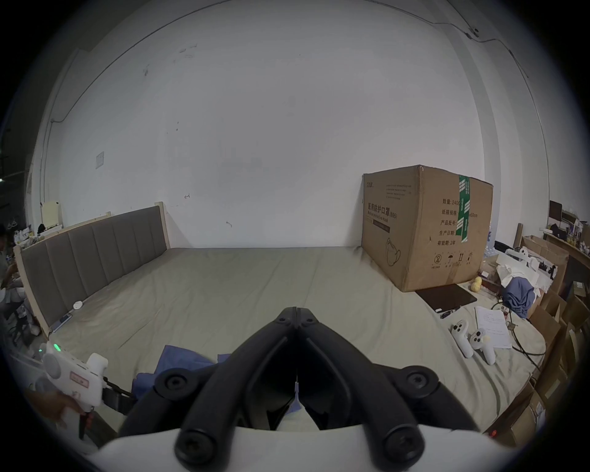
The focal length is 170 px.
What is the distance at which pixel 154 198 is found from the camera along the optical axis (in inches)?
44.74

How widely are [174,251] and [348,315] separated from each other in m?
1.276

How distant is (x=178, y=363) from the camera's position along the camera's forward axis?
295 millimetres

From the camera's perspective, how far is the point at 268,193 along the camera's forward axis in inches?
44.14

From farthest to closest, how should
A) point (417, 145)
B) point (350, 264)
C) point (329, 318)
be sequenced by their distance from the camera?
point (417, 145) → point (350, 264) → point (329, 318)

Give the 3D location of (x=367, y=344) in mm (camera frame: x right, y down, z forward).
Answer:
(194, 288, 381)

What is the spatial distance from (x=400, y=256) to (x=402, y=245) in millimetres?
48

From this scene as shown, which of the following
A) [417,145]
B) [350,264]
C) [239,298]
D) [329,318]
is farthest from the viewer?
[417,145]

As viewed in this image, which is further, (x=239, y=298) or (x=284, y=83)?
(x=284, y=83)

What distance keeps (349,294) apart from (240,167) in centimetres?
100.0

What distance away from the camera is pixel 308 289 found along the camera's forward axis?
2.202 feet

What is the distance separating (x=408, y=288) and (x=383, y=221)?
359mm

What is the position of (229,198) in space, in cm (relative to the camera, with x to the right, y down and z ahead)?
(-45.2, -26.2, 113.4)

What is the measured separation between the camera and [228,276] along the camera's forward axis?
0.778 m

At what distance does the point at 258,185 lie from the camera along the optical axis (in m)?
1.107

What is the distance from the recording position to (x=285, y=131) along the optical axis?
1.004 m

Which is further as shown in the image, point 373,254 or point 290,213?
point 290,213

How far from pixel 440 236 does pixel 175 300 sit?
3.522 feet

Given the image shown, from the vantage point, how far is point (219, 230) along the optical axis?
47.13 inches

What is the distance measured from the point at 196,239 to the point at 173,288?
65.1 centimetres

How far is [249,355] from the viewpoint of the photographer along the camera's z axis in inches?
2.46

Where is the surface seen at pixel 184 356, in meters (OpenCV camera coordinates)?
(-0.286, 0.312, 0.325)

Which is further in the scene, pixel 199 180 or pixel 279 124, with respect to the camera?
pixel 199 180
